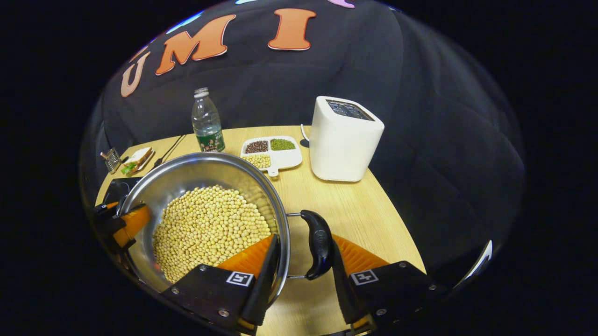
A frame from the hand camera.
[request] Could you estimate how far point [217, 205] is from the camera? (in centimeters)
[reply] 21.8 cm.
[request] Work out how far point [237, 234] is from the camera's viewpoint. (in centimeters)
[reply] 18.6 cm.
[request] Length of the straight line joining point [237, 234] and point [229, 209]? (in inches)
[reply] 1.9 in.
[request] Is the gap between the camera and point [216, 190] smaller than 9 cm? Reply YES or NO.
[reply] NO.
